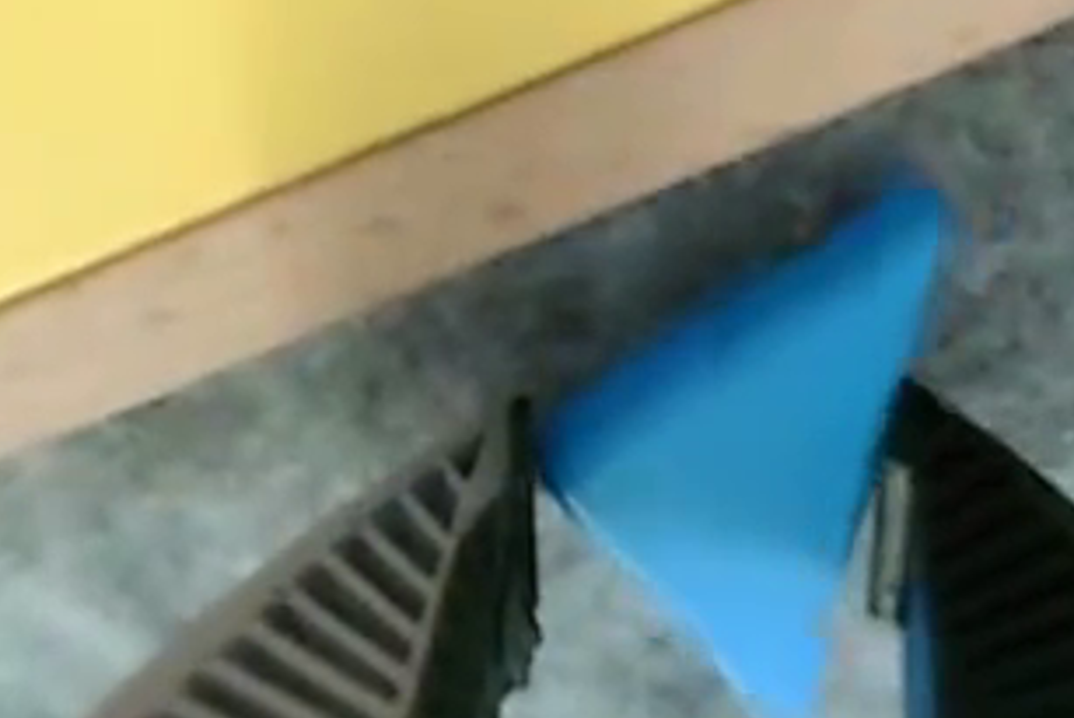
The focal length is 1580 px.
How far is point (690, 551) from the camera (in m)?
0.12
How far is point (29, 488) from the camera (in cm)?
11.9
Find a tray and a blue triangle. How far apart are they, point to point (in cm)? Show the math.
Tray: pixel (648, 159), depth ≈ 10.7 cm
Blue triangle: pixel (743, 404), depth ≈ 11.2 cm
Gap in the image plane ≈ 1.8 cm
Depth gap = 11.2 − 10.7 = 0.5 cm
Distance = √(gap in the image plane² + depth gap²) = √(1.8² + 0.5²) = 1.9 cm
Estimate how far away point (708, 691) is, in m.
0.14
